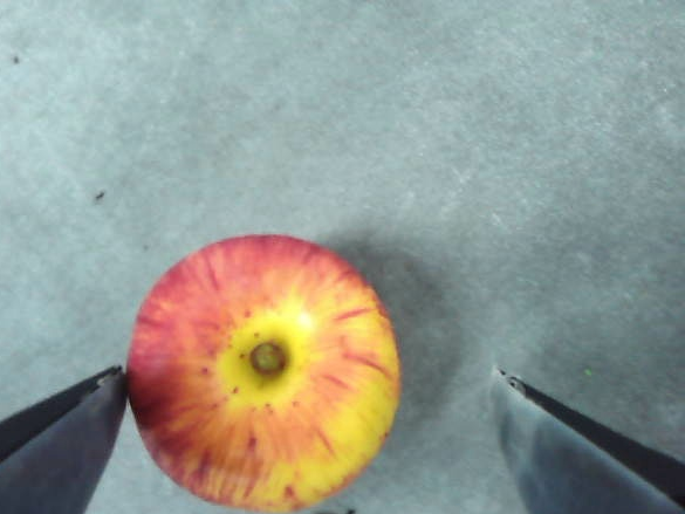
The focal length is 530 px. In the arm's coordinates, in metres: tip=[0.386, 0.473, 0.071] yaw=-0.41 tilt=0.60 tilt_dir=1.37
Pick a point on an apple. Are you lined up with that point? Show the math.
Apple: at (265, 385)
Going straight down, the gripper lands at: (319, 381)
Gap right in the picture ≈ -0.009 m
Gap up in the picture ≈ 0.000 m
Picture right, in the arm's axes = (cos(yaw), sin(yaw)) = (cos(-0.41), sin(-0.41)) = (0.917, -0.399)
Picture up, in the arm's axes = (-sin(yaw), cos(yaw)) = (0.399, 0.917)
Move = gap right · picture right + gap up · picture up = -0.009 · (0.917, -0.399) + 0.000 · (0.399, 0.917) = (-0.008, 0.004) m
Goal = tip + move = (0.386, 0.473) + (-0.008, 0.004) = (0.378, 0.477) m
Length of the move = √((-0.008)² + 0.004²) = 0.009 m
Lined up (within 0.02 m)? 0.009 < 0.02, so yes
